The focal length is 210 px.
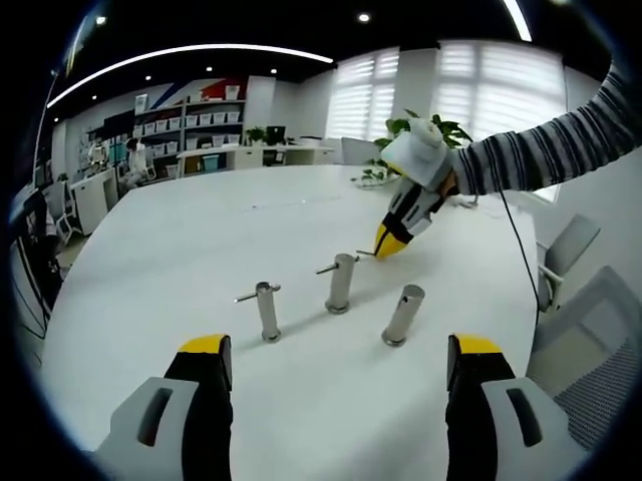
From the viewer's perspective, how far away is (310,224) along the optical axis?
42.7cm

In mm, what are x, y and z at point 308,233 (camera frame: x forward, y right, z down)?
(390, -49, -20)

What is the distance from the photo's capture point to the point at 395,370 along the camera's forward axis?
0.542 ft

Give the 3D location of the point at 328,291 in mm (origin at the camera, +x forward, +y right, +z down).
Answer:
(258, -8, 57)

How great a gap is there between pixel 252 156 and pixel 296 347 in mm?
2855

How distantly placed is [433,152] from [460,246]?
308mm

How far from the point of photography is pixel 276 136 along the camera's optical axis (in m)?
3.332

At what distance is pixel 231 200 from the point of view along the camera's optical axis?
1.708 ft

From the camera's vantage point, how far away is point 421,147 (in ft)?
0.643

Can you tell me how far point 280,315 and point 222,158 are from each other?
475.6 centimetres

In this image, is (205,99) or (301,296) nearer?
(301,296)

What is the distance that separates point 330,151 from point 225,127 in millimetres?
2893

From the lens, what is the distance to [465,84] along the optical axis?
63.69 inches

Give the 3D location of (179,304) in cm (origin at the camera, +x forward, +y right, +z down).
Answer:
(19.4, -18.4, 7.0)

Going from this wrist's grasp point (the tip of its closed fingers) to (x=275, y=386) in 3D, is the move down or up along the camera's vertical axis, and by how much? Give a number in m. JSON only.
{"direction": "down", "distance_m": 0.057}

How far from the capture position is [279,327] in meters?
0.198

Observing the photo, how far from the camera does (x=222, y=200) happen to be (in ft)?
1.694

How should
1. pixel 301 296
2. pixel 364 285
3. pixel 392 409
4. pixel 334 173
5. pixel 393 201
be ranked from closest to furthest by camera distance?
pixel 392 409 < pixel 301 296 < pixel 364 285 < pixel 393 201 < pixel 334 173

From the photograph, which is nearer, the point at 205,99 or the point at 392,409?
the point at 392,409

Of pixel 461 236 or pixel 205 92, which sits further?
pixel 205 92

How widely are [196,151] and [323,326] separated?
3497 mm

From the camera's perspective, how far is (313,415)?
4.82 inches

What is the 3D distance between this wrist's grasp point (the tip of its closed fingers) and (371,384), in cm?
7.6

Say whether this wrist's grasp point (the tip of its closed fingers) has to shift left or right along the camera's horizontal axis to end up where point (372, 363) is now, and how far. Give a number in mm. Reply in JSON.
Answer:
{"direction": "right", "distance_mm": 31}

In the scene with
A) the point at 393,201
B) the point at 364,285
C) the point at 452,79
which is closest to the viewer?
the point at 364,285

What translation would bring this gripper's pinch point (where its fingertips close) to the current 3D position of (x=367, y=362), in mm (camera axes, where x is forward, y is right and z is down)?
(57, 26, 49)

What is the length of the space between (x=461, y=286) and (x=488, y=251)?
222mm
